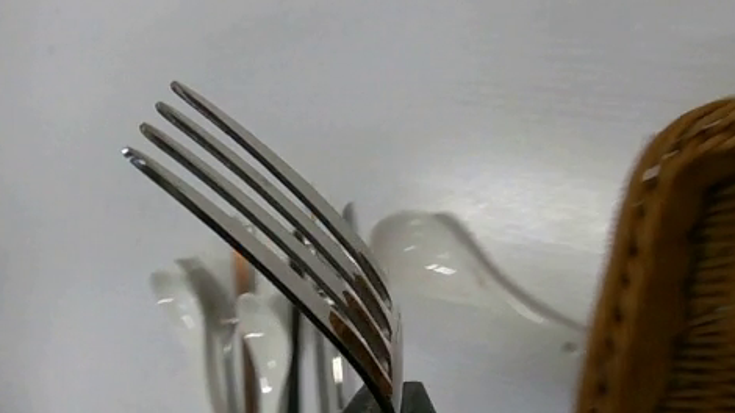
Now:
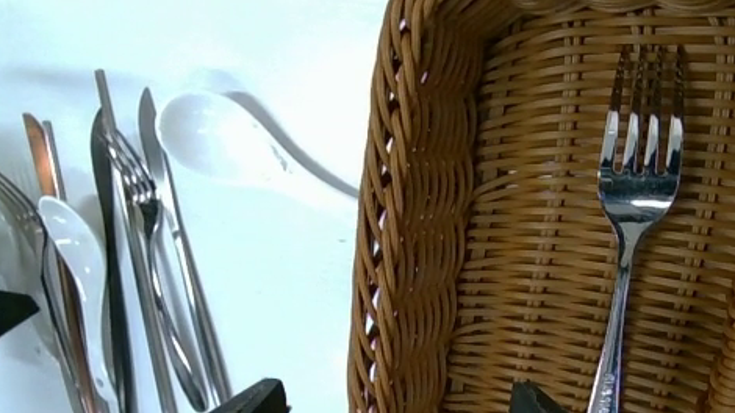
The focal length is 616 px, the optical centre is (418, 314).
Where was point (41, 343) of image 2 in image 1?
out of view
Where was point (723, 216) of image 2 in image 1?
out of view
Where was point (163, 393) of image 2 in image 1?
out of view
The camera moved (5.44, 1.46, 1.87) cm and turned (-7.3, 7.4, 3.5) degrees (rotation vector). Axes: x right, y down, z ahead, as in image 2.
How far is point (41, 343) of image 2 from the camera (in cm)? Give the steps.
Same point in image 1: out of view, so can't triangulate
Depth ~ 41.8 cm
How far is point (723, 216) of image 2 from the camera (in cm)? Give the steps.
Same point in image 1: out of view, so can't triangulate
Depth ~ 21.8 cm
